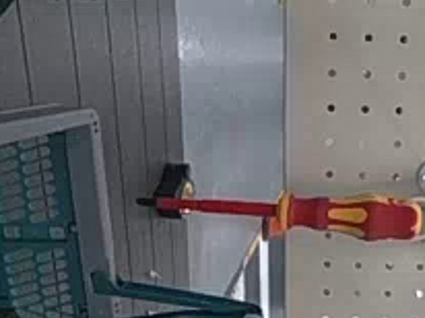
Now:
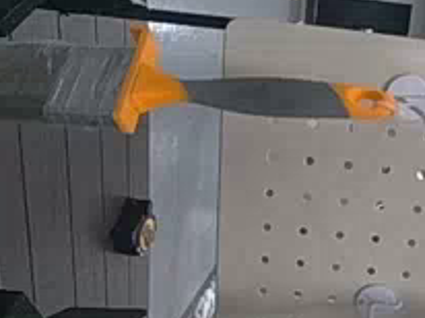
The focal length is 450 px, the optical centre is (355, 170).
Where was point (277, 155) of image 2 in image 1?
[338, 35]
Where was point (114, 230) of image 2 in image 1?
[157, 193]
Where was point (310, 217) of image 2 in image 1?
[371, 95]
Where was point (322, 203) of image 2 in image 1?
[382, 79]
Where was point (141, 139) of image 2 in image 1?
[175, 108]
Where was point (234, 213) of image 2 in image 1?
[299, 96]
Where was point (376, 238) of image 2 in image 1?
out of view
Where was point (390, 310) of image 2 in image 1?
out of view
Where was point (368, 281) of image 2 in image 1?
out of view
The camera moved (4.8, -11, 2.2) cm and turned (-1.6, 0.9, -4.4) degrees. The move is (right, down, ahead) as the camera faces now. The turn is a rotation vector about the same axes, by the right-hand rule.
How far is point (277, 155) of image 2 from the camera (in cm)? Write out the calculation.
In image 1: (338, 35)
Lens distortion: small
With the camera's turn undone = (338, 35) rotated by (1.6, -0.9, 4.4) degrees = (342, 20)
Shift in y = 20 − 155 = -135 px
Pixels from centre = 20 − 170 = -150 px
Depth = (focal length × move down − pixels from centre × move ahead) ÷ shift = (450 × (-11) − (-150) × 2.2) ÷ (-135) = (-4950 − (-330)) ÷ (-135) = -4620 ÷ (-135) = 34.2 cm
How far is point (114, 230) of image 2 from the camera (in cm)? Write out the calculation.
In image 1: (157, 193)
Lens distortion: small
With the camera's turn undone = (157, 193) rotated by (1.6, -0.9, 4.4) degrees = (148, 165)
Shift in y = 165 − 230 = -65 px
Pixels from centre = 165 − 170 = -5 px
Depth = (focal length × move down − pixels from centre × move ahead) ÷ shift = (450 × (-11) − (-5) × 2.2) ÷ (-65) = (-4950 − (-11)) ÷ (-65) = -4939 ÷ (-65) = 76.0 cm
